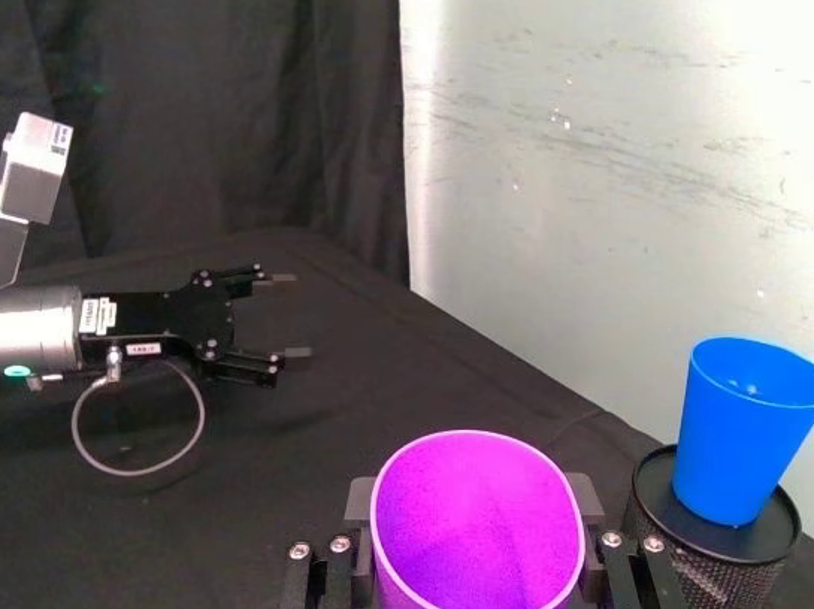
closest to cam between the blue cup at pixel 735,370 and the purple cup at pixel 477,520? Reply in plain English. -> The purple cup sits closer.
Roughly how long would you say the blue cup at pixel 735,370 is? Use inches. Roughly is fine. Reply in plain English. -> It's about 4 inches long.
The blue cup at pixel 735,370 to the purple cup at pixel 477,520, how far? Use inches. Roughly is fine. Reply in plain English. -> About 8 inches apart.
